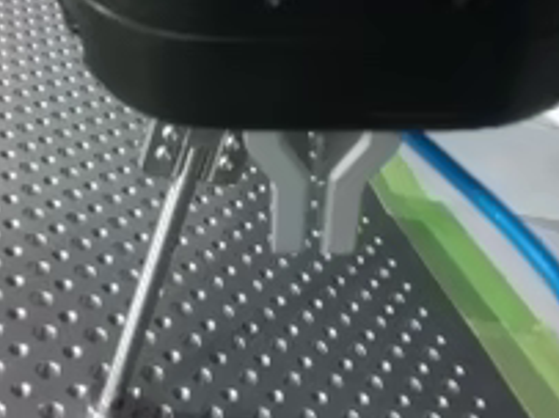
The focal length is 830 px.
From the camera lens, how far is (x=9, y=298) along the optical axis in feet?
1.088

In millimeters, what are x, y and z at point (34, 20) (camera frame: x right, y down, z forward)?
(-170, -131, 574)

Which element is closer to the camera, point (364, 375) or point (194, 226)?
point (364, 375)

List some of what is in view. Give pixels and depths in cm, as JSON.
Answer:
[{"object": "thin post", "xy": [158, 281], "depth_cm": 26.9}]

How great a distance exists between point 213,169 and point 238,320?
133 mm

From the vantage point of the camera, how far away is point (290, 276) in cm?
41.2

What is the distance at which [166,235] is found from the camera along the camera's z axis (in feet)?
0.857

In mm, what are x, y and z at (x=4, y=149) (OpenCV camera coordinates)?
(-140, -30, 420)

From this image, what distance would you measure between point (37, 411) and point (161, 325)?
0.076 m

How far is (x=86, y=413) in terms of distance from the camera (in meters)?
0.296

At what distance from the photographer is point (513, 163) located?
2.202 feet

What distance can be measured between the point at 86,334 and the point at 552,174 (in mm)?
461

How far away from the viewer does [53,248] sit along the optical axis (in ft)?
1.204

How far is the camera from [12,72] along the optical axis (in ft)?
1.626

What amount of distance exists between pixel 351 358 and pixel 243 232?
0.094 m

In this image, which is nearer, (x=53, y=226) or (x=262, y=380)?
(x=262, y=380)

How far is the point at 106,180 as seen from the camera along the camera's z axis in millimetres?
432
